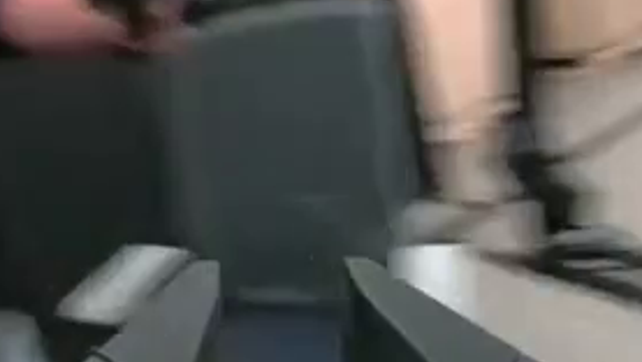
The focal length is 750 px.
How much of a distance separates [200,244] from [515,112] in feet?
3.239

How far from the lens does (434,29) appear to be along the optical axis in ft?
10.843

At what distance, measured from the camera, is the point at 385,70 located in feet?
4.337

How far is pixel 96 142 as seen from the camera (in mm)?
2324

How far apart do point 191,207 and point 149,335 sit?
155.8 cm

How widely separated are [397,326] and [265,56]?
4.380 feet

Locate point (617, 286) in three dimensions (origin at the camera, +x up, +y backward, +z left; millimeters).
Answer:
(-107, -825, -297)

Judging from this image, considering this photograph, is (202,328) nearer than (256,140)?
Yes

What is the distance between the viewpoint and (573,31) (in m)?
3.817

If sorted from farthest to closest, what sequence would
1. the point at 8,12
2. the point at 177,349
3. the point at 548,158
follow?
the point at 548,158
the point at 8,12
the point at 177,349

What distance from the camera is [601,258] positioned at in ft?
2.846

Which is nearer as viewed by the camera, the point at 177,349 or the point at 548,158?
the point at 177,349

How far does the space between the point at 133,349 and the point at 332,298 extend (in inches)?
59.32

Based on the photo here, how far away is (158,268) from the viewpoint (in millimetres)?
1497

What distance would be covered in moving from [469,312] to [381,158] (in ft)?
1.136

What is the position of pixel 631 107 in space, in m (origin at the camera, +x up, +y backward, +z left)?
(0.348, -3.793, -1.438)

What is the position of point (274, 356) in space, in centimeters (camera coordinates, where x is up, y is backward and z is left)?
(-33.6, -146.1, 9.4)

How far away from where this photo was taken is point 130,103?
2379 millimetres

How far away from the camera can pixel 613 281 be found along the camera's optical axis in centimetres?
83.0

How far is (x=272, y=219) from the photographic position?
5.057ft

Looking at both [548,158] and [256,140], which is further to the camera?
[256,140]

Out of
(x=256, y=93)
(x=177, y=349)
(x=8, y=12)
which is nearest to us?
(x=177, y=349)

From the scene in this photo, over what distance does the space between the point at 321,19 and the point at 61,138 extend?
4.068ft
